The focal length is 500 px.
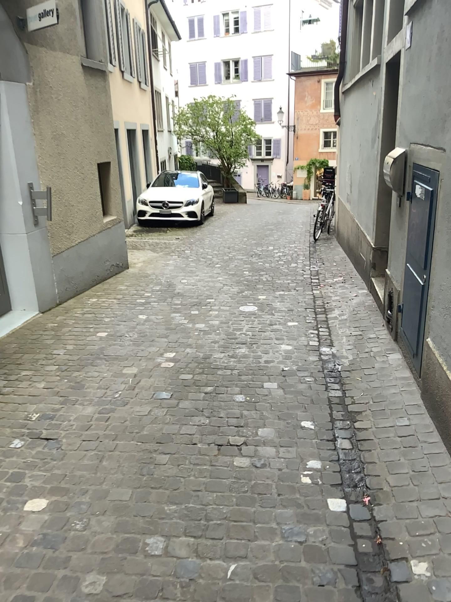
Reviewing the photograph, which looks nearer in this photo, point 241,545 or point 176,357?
point 241,545

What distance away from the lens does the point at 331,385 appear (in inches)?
133

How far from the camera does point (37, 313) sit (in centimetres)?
494

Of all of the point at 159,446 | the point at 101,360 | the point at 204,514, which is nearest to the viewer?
the point at 204,514

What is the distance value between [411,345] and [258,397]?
1079 mm

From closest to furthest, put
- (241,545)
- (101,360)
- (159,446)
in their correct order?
(241,545) < (159,446) < (101,360)

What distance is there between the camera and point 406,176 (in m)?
3.37

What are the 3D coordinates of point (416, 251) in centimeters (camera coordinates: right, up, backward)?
(123, 27, -319)

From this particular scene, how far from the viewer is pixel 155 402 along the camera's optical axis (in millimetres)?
3174

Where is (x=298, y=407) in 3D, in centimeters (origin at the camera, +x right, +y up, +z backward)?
(46, -70, -309)

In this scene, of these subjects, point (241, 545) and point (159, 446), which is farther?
point (159, 446)

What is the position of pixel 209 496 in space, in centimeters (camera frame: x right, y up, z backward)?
(-7, -92, -227)

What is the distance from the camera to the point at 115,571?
186 centimetres

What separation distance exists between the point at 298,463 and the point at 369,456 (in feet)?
1.18

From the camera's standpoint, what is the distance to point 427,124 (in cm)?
297

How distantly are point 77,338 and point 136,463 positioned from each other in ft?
6.56

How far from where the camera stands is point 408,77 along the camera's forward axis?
3.23 metres

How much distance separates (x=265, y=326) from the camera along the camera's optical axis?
14.9ft

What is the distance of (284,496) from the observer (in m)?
2.27

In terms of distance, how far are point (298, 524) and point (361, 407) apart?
1.10 metres

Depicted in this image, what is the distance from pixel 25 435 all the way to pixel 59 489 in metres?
0.59

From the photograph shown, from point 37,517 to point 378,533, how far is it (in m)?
1.44

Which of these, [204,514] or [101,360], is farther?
[101,360]
